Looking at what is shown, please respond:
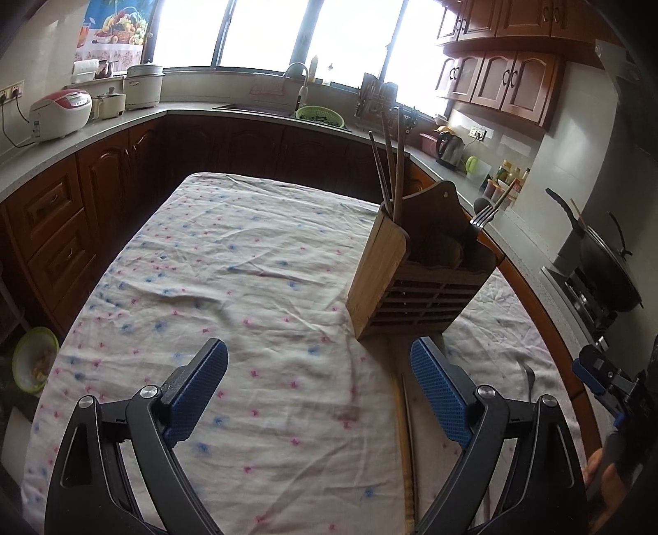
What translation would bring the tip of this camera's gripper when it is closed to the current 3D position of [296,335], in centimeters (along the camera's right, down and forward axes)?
(-2.2, 3.6, 14.0)

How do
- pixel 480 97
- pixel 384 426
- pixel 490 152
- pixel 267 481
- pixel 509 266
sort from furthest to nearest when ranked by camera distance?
pixel 490 152, pixel 480 97, pixel 509 266, pixel 384 426, pixel 267 481

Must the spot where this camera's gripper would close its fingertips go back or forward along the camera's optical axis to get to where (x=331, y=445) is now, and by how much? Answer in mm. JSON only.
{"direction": "forward", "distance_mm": 55}

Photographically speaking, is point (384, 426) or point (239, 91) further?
point (239, 91)

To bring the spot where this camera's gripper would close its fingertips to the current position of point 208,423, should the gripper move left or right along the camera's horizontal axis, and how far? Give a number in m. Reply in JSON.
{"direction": "left", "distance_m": 0.092}

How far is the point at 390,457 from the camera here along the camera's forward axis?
7.21 inches

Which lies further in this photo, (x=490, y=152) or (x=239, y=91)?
(x=239, y=91)

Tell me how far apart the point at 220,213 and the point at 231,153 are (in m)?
1.065

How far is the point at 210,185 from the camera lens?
0.493m

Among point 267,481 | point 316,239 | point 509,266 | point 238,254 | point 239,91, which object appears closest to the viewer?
point 267,481

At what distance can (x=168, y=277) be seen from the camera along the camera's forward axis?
281 millimetres

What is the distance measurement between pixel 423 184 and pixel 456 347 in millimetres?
1022

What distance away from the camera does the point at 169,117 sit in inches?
42.37

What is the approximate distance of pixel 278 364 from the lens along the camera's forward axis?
0.238 metres

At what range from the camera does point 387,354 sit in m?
0.279

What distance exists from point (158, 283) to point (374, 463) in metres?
0.308

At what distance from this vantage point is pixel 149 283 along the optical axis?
0.870 ft

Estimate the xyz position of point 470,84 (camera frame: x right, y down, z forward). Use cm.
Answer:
(94.7, -114.3, 102.4)

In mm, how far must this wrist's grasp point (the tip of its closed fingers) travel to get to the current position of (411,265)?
130

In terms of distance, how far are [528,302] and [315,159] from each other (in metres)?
1.225

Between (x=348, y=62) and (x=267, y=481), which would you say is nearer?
(x=267, y=481)

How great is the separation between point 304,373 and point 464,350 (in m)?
0.236

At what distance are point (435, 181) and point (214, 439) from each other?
1.204 metres

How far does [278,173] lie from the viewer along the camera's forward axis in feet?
4.493

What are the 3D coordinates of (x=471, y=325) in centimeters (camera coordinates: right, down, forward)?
(25.3, 9.0, 35.4)

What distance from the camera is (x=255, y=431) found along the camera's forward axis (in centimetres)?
18.1

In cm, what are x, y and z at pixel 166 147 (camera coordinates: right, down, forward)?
(-88.9, -72.5, 119.0)
